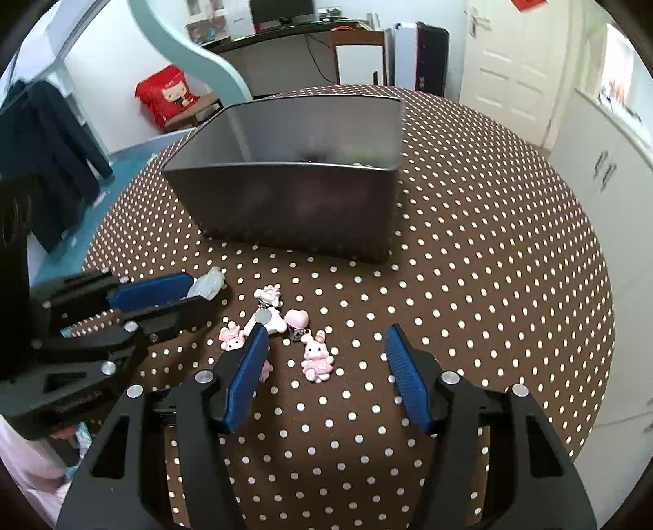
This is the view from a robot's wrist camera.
Can you estimate how far the grey box at (x=294, y=175) is from the pink bunny charm at (x=316, y=356)? Use a full sentence.
Answer:
A string stretched from the pink bunny charm at (x=316, y=356) to the grey box at (x=294, y=175) would measure 88 millimetres.
Can you estimate how far the surface at (x=337, y=465) is from the surface at (x=484, y=164)? Use a full sentence.
Answer:
A string stretched from the surface at (x=484, y=164) to the surface at (x=337, y=465) would measure 269 millimetres.
Can you estimate how far the surface at (x=335, y=220) is from the surface at (x=269, y=58)? Use a full sentence.
Answer:
A string stretched from the surface at (x=269, y=58) to the surface at (x=335, y=220) would measure 2383 millimetres.
Can you estimate how far the surface at (x=391, y=307) is from the surface at (x=516, y=190)? Use a full sentence.
Answer:
A string stretched from the surface at (x=516, y=190) to the surface at (x=391, y=307) would measure 172 millimetres.
